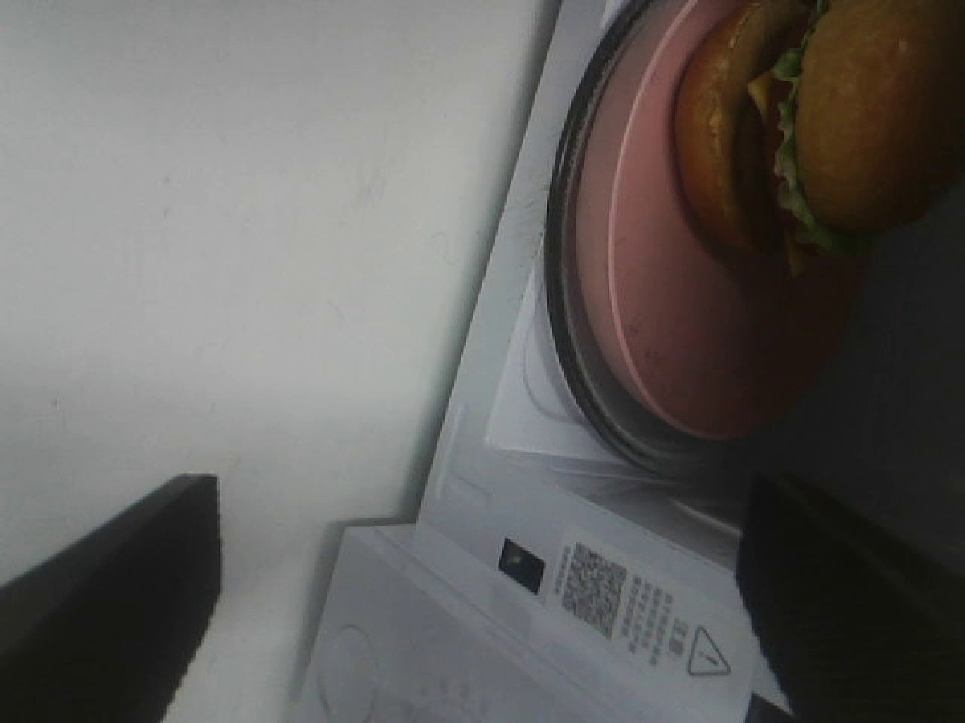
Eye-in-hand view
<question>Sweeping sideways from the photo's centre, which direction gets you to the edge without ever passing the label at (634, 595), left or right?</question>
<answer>Left.</answer>
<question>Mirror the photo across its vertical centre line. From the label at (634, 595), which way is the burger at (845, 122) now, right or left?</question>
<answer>Left.</answer>
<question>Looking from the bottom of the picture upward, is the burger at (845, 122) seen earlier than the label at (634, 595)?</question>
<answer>No.</answer>
